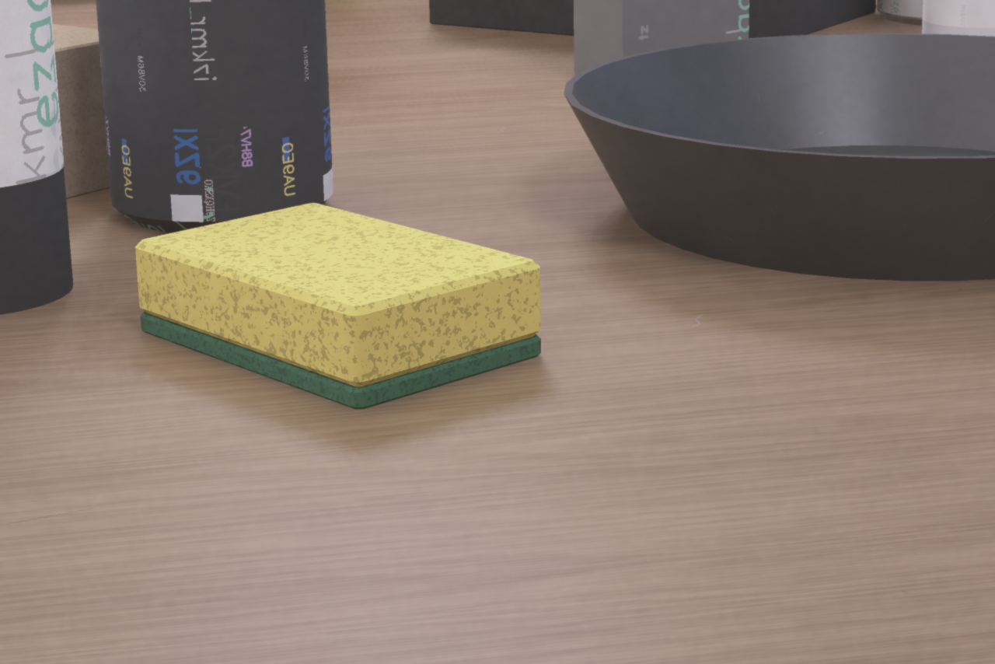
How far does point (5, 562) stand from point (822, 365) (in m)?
0.238

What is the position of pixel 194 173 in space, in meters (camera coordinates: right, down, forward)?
(-0.106, -0.055, 0.732)

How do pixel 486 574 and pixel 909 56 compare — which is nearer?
pixel 486 574

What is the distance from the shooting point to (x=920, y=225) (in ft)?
2.138

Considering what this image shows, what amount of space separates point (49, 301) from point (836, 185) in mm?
249

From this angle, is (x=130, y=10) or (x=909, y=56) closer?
(x=130, y=10)

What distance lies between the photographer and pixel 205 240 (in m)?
0.621

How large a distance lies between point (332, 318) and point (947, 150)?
1.190 ft

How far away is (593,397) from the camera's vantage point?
565 mm

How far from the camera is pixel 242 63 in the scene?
0.723m

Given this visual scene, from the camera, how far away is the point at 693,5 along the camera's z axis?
1013mm

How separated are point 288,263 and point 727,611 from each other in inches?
8.20

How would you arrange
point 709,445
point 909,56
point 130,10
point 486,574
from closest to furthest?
point 486,574 < point 709,445 < point 130,10 < point 909,56

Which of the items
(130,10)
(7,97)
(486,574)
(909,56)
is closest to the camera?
(486,574)

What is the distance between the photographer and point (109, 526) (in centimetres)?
48.4

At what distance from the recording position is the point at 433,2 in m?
1.199

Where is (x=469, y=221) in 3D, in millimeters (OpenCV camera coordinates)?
(-10, -40, 755)

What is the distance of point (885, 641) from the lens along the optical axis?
418 mm

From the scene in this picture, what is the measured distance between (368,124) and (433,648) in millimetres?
536

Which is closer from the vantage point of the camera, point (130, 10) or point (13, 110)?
point (13, 110)

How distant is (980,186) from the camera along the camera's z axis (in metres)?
0.639

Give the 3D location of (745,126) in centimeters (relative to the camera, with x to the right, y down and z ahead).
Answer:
(9.9, -8.2, 83.9)

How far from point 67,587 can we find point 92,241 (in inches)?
11.97
